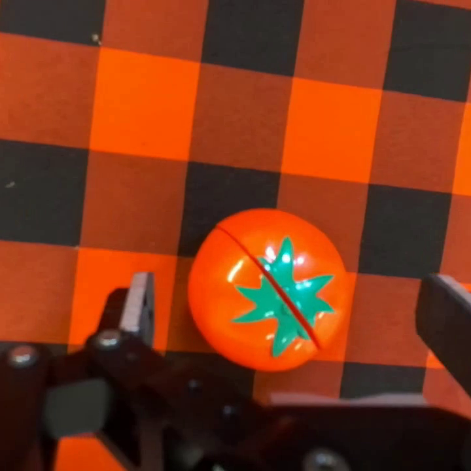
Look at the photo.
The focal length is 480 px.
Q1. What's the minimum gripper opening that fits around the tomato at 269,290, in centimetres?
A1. Looks like 6.4 centimetres.

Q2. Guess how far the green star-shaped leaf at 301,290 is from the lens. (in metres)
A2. It's 0.180 metres away.

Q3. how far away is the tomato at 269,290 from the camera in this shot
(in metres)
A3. I'd estimate 0.178 metres.

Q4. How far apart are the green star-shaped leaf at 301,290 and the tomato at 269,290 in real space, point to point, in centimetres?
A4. About 1.3 centimetres, straight-line.

